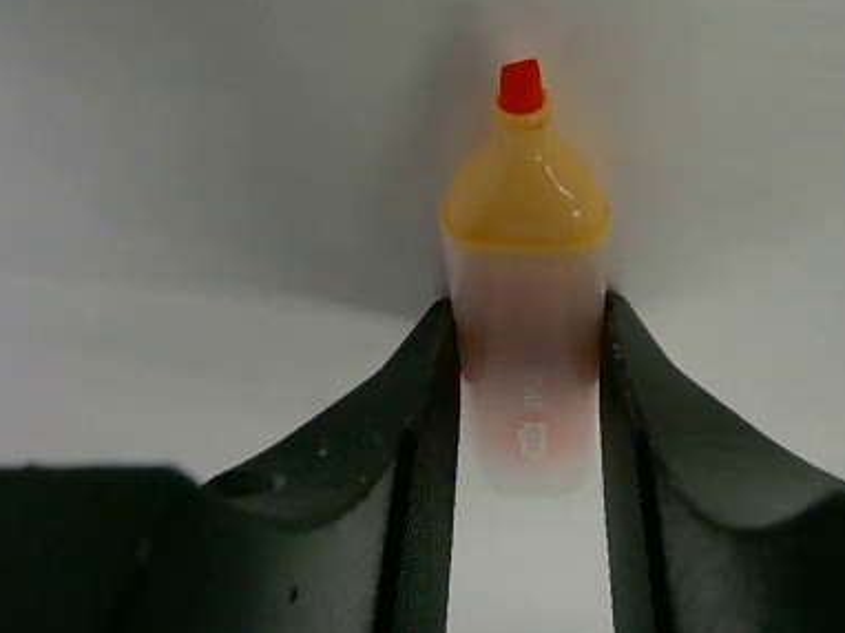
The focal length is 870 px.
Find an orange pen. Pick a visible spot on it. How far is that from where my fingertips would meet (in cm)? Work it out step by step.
Where the fingertips would meet: at (527, 313), depth: about 14.9 cm
Orange pen: at (527, 218), depth: about 11.5 cm
Forward = object depth - fingertip depth = 11.5 - 14.9 = -3.4 cm
Right of the fingertips: about 0.0 cm
Down from the fingertips: about -1.7 cm
Total distance = sqrt(forward^2 + right^2 + down^2) = sqrt((-3.4)^2 + 0.0^2 + (-1.7)^2) = 3.8 cm
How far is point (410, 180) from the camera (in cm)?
12.6
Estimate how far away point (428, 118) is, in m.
0.117
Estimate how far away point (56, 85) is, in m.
0.112
